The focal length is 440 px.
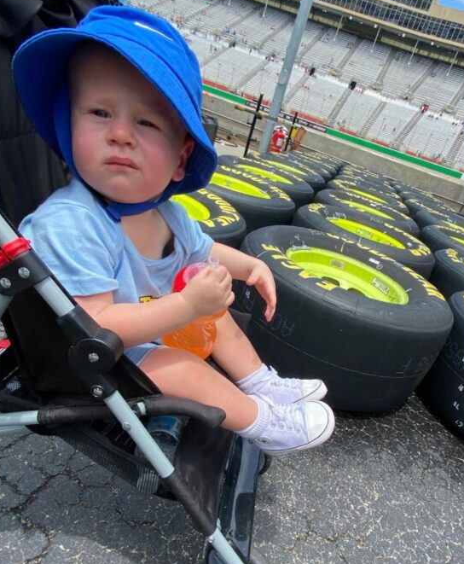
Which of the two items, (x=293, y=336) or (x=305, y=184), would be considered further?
(x=305, y=184)

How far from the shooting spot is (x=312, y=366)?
202cm

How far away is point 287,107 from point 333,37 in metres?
13.0

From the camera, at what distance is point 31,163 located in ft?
4.62

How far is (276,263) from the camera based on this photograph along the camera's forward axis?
2.14 meters

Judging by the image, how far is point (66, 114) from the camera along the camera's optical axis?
3.82ft

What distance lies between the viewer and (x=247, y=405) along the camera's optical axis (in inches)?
50.9

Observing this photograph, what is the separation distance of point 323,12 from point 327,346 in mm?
42161

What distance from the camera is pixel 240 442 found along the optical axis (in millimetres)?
1510

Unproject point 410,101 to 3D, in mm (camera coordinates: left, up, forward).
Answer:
(-13919, 13986, 32881)

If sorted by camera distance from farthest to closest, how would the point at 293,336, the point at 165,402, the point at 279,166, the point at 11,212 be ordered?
1. the point at 279,166
2. the point at 293,336
3. the point at 11,212
4. the point at 165,402

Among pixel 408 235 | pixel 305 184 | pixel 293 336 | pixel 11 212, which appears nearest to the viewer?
pixel 11 212

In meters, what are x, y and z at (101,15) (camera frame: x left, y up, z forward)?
(0.33, 0.68, 1.13)

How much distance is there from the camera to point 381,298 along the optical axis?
2552mm

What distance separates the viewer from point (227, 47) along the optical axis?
33740 millimetres

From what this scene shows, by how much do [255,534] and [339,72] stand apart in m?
38.1

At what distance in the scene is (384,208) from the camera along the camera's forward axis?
454 cm

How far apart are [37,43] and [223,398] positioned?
995 millimetres

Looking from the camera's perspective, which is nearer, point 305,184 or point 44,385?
point 44,385

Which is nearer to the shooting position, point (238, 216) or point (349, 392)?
point (349, 392)

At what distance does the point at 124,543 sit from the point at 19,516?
353mm

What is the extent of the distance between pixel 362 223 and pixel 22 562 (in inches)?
121

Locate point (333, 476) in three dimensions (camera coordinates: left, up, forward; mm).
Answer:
(-448, -846, 1895)
